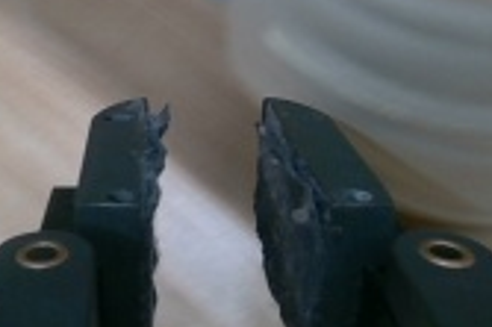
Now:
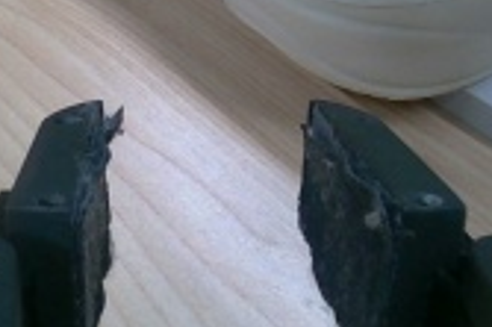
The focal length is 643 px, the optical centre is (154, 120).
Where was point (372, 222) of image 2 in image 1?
on the gripper
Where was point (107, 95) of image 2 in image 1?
hidden
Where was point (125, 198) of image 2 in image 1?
out of view
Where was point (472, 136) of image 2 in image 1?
out of view
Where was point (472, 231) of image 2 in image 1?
out of view
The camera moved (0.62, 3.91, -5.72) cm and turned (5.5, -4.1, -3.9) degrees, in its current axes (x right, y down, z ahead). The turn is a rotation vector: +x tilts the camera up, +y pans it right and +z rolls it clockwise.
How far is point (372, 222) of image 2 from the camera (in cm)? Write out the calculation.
In image 1: it moves with the camera, so can't triangulate
Depth by eye ≈ 7.9 cm
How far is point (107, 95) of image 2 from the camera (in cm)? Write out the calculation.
In image 1: hidden, so can't triangulate
Depth by eye ≈ 20.7 cm
